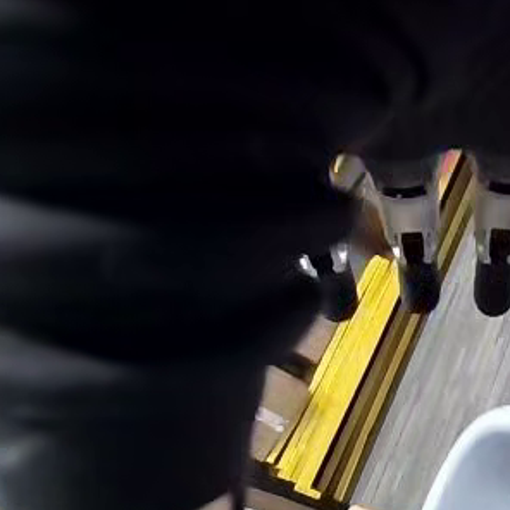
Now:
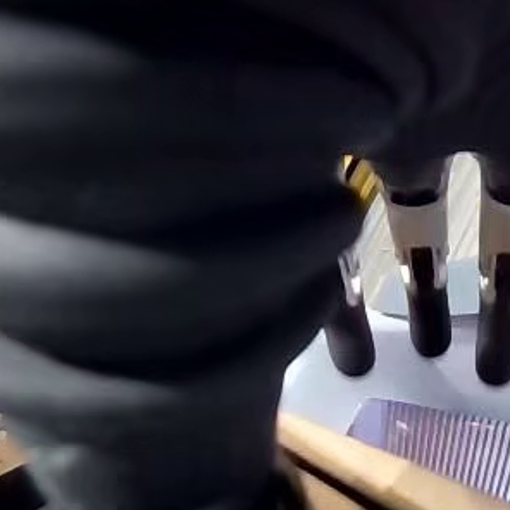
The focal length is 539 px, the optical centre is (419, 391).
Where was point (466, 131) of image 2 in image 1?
on the gripper
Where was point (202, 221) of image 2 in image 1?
on the gripper
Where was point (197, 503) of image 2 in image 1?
on the gripper
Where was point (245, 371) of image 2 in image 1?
on the gripper
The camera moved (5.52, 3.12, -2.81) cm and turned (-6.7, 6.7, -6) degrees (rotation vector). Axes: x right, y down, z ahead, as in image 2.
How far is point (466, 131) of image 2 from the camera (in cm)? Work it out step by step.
In image 1: it moves with the camera, so can't triangulate
Depth: about 8.2 cm
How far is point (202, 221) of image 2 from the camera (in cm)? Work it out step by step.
In image 1: it moves with the camera, so can't triangulate
Depth: about 5.8 cm
